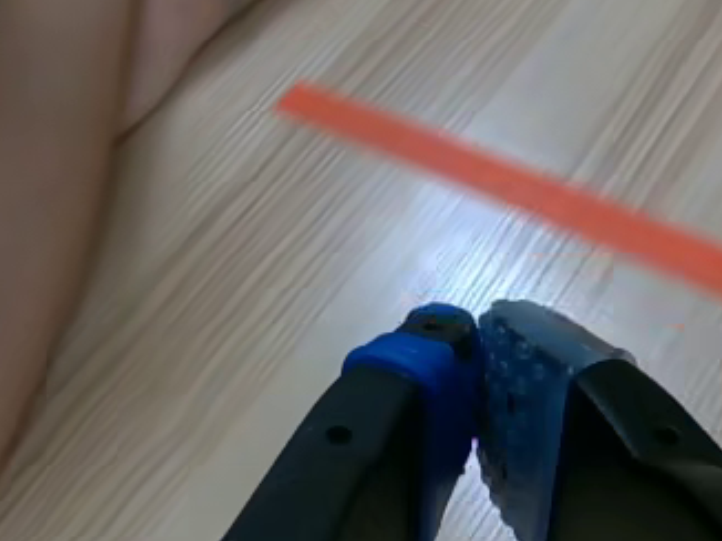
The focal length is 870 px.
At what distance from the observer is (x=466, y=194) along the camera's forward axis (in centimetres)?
34.7

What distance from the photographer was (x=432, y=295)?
1.065 ft

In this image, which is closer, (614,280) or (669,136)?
(614,280)

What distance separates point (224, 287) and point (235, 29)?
0.152 m

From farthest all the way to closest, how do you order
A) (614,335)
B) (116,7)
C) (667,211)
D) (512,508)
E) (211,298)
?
(116,7), (211,298), (667,211), (614,335), (512,508)

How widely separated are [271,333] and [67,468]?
3.53 inches

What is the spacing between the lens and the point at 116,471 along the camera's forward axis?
0.319 meters

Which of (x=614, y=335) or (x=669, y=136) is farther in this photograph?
(x=669, y=136)

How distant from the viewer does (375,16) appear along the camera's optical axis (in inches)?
16.53

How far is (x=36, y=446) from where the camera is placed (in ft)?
1.094

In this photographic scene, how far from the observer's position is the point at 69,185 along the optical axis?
13.65 inches

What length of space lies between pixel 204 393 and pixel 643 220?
0.175m

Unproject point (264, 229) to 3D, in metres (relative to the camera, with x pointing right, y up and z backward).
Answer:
(-0.039, 0.017, -0.364)

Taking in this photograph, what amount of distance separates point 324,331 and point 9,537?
135 millimetres

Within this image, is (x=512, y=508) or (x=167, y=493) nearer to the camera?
(x=512, y=508)

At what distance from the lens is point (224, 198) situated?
37.9 cm

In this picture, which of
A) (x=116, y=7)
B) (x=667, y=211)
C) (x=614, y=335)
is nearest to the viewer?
(x=614, y=335)

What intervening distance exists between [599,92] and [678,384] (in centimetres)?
13.7

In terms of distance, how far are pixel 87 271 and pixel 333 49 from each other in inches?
5.95

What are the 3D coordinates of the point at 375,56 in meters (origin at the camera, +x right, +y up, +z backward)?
(0.007, 0.098, -0.404)

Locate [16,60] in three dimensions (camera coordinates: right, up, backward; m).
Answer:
(-0.132, 0.080, -0.343)

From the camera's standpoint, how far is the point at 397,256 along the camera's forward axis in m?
0.339

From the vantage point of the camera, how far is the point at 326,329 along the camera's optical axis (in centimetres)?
32.9
